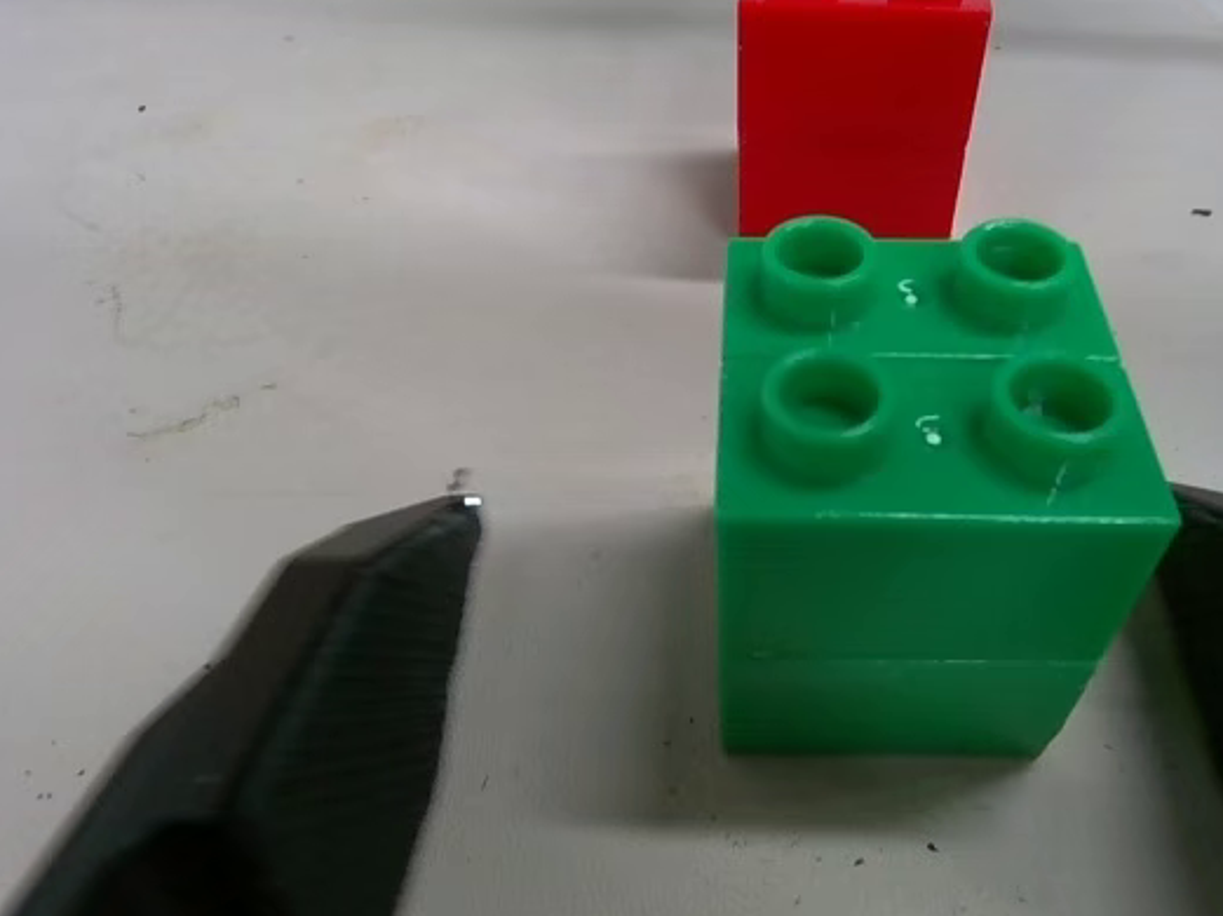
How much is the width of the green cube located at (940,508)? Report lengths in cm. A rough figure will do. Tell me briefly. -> The green cube located at (940,508) is roughly 3 cm across.
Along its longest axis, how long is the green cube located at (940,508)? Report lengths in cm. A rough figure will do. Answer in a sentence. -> Judging from the image, the green cube located at (940,508) is about 5 cm long.
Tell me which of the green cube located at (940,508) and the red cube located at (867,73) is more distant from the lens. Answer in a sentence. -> When the green cube located at (940,508) and the red cube located at (867,73) are compared by camera distance, the farther is the red cube.
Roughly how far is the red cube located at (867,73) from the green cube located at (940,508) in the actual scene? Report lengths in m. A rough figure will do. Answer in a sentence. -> The direct distance between the red cube located at (867,73) and the green cube located at (940,508) works out to 0.07 m.
